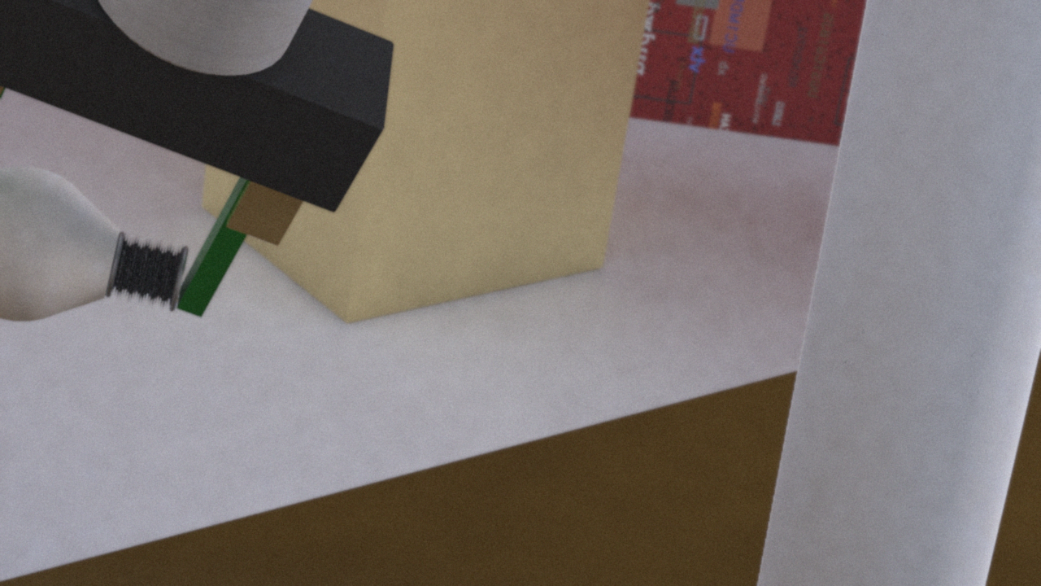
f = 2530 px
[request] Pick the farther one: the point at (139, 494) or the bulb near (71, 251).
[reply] the point at (139, 494)
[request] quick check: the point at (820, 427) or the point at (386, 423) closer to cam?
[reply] the point at (820, 427)
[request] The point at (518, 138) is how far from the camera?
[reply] 2.85 m
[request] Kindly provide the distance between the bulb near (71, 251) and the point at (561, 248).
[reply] 2.08 m
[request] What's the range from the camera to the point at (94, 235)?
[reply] 0.91 m
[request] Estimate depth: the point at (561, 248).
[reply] 2.97 m
